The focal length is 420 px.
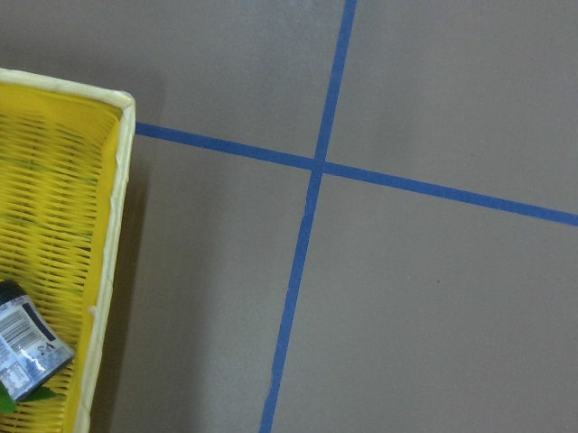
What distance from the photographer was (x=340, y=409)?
1.218ft

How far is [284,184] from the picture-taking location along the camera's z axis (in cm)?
36.4

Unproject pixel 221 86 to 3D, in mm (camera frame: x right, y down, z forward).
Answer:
(-58, -111, 359)

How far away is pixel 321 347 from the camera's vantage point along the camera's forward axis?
1.211 feet

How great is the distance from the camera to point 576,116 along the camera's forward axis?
0.38 meters

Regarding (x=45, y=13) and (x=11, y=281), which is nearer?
(x=11, y=281)

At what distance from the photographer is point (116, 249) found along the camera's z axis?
0.931 ft

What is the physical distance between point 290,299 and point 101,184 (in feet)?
0.59

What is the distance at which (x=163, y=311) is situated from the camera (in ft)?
1.17

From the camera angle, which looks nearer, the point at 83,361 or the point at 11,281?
the point at 83,361

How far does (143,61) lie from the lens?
1.161 ft

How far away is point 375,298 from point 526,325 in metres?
0.14

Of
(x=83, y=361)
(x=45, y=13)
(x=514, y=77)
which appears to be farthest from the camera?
(x=514, y=77)

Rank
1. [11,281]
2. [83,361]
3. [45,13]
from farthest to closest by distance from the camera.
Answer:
[45,13]
[11,281]
[83,361]

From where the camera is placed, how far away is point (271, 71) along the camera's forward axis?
1.187 feet

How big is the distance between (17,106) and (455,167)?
0.36m

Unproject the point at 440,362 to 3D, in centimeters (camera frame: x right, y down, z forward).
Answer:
(13.7, 13.4, 37.8)

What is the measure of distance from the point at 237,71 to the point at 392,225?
19.1 cm

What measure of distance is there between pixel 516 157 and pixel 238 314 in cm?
28.7

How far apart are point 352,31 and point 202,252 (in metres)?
0.23

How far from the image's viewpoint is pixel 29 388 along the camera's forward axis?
29.4cm

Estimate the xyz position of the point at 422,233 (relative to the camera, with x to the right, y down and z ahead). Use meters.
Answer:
(0.120, 0.016, 0.375)
